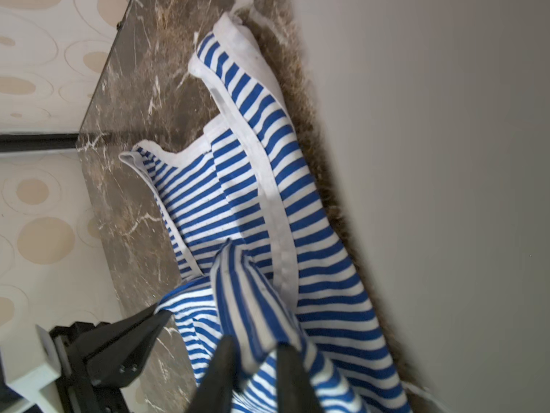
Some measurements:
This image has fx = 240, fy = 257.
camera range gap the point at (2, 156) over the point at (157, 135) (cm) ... 23
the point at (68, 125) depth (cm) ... 55
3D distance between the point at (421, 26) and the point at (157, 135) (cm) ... 25
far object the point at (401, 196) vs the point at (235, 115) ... point at (235, 115)
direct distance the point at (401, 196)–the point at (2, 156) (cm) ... 77
